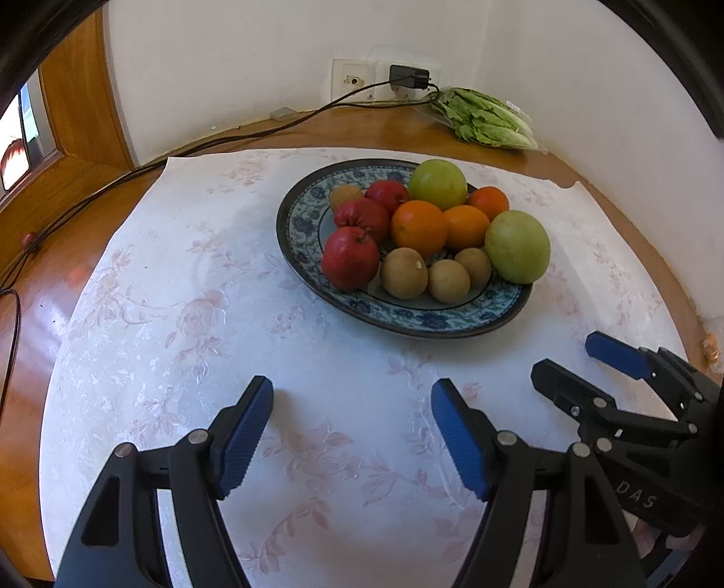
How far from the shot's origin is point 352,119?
348 millimetres

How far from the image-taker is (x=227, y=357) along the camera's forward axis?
0.426ft

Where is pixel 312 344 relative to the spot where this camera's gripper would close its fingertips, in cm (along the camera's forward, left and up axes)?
(0.7, 1.8, 1.8)

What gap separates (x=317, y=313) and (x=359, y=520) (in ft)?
0.345

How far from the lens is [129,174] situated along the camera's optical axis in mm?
248

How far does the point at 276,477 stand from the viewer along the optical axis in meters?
0.101

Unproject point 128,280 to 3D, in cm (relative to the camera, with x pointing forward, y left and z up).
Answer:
(15.1, 15.7, 2.1)

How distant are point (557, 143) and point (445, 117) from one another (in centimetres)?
32.8

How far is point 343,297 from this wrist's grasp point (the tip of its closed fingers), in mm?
42

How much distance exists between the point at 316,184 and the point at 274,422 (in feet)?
0.548

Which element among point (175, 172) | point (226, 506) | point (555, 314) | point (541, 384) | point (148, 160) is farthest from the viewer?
point (148, 160)

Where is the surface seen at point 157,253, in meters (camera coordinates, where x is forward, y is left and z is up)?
(0.167, 0.141, 0.042)

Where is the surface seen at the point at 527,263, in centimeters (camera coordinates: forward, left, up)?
(13.3, -10.1, 2.7)

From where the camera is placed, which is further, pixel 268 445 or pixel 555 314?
pixel 555 314

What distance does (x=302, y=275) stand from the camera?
0.446 ft

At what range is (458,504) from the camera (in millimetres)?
96

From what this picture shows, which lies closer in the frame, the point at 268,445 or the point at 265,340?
the point at 268,445

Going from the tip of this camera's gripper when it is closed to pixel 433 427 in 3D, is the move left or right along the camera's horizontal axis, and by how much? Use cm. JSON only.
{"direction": "right", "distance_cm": 3.9}

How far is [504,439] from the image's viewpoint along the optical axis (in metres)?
0.069

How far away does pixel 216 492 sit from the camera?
58 mm

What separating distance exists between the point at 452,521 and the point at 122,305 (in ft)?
0.737

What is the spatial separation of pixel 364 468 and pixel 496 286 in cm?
13.2

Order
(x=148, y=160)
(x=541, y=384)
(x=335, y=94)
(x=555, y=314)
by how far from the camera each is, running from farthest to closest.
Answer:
(x=335, y=94)
(x=148, y=160)
(x=555, y=314)
(x=541, y=384)

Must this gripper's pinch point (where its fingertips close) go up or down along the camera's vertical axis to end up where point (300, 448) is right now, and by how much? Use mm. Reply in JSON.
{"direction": "down", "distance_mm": 25}

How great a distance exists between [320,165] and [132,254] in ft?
0.631

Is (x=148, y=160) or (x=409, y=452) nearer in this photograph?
(x=409, y=452)

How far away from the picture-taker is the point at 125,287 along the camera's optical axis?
5.79 inches
